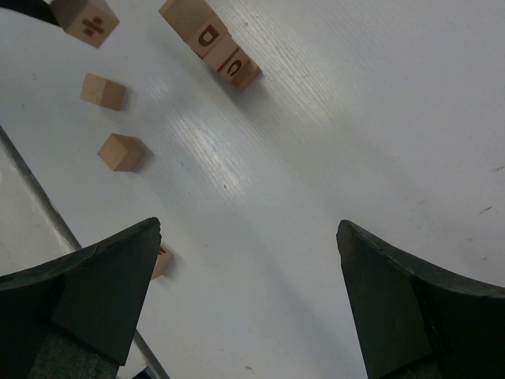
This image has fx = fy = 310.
**Question:** Is the pixel column number of the wood block seen at 88,20 higher than that of the image's centre column?
**Answer:** No

**Question:** In the camera view, does sliding the wood block seen at 88,20 toward the small light-brown wooden cube seen at 251,71 mean moving it right or left?
**Answer:** Right

